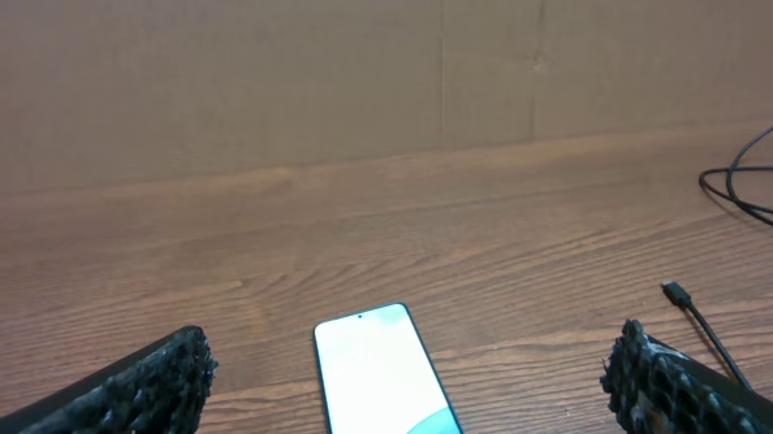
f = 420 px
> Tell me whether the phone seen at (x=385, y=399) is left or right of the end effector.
left
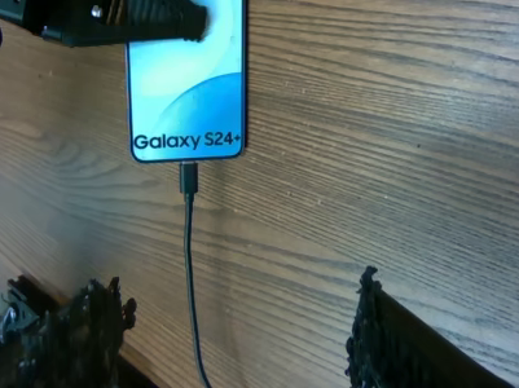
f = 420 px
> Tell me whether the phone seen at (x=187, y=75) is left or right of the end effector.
left
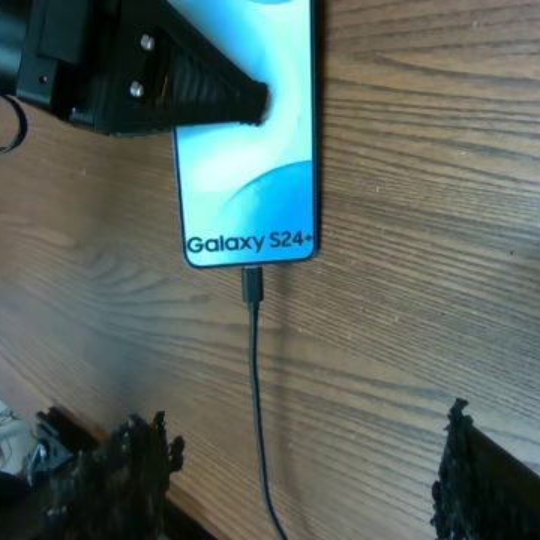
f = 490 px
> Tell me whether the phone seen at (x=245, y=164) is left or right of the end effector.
left
